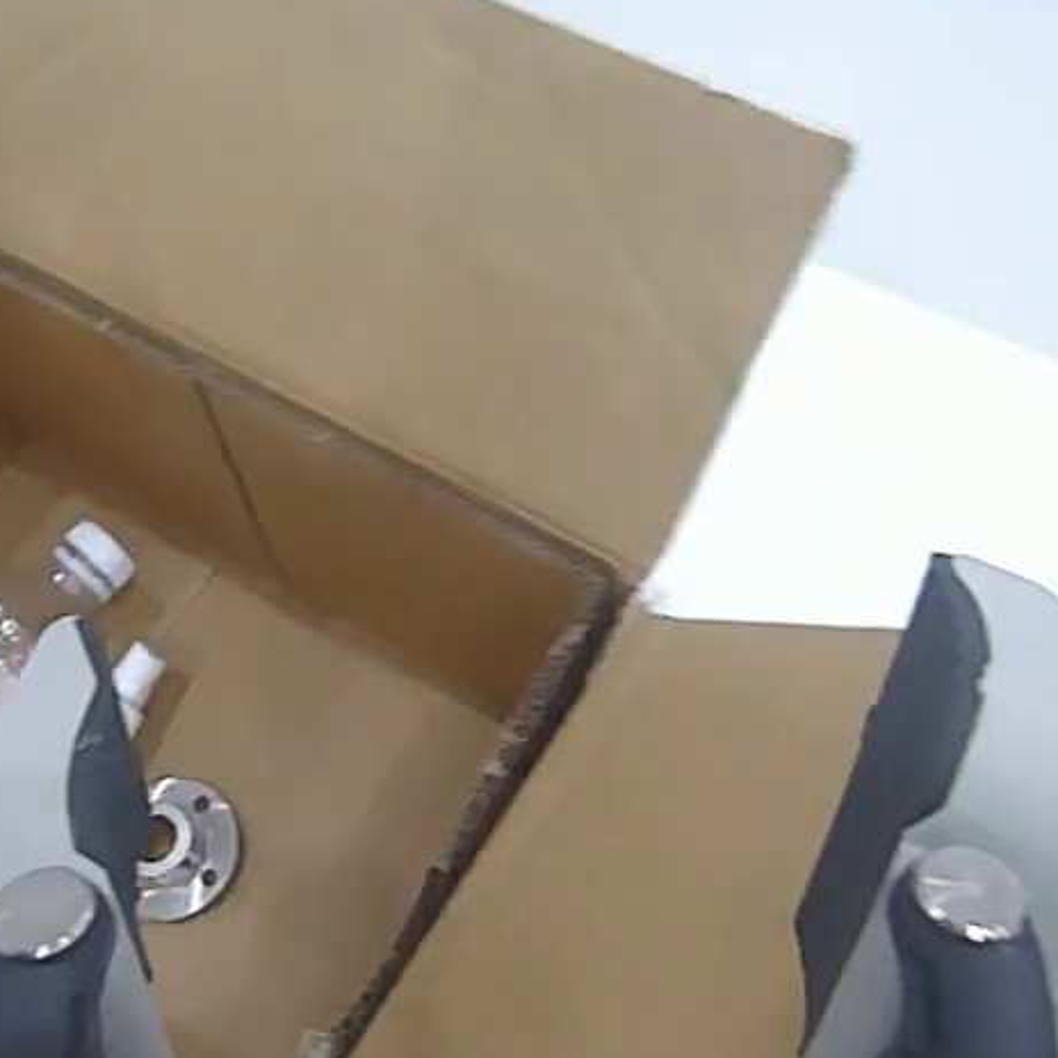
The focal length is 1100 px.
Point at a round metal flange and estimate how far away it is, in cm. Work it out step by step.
Pixel: (190, 856)
Edges: (184, 918), (200, 780)
Size in pixels = √((200 − 184)² + (918 − 780)²) = 139 px
True size ≈ 5.2 cm
Distance from the camera = focal length × true size ÷ size in pixels = 1100 × 5.2 ÷ 139 = 41.2 cm
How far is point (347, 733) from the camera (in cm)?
44.8
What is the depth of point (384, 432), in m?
0.32
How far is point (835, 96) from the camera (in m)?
1.38
